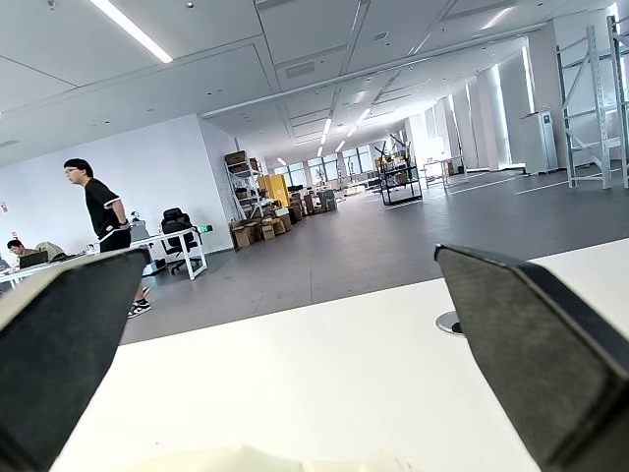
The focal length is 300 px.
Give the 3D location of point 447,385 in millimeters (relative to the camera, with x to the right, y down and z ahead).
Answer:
(120, 122, 268)

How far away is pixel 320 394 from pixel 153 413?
18.9 cm

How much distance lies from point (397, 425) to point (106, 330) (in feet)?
0.764

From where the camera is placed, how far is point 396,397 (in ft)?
0.880

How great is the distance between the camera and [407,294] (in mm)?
497

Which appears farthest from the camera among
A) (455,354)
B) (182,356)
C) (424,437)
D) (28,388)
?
(182,356)

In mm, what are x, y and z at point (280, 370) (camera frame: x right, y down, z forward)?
(-41, 145, 359)

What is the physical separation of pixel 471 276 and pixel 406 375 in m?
0.253

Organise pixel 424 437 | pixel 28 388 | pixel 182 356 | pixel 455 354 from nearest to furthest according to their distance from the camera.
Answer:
pixel 28 388, pixel 424 437, pixel 455 354, pixel 182 356

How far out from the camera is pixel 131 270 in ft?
0.282

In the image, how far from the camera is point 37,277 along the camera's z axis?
0.061 meters

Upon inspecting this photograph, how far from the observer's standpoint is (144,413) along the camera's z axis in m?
0.331

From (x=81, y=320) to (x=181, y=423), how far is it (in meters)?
0.296

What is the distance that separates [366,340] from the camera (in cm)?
37.9

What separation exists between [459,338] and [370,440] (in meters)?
0.169

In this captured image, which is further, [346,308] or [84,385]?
[346,308]

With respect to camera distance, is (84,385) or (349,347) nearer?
(84,385)

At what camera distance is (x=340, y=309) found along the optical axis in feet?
1.637

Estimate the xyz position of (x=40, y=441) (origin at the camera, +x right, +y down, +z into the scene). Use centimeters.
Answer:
(-4.9, 3.4, 5.2)

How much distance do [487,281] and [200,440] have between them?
0.296m

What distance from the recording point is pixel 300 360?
14.54 inches

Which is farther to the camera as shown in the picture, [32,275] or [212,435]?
[212,435]

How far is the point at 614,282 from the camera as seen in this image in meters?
0.372
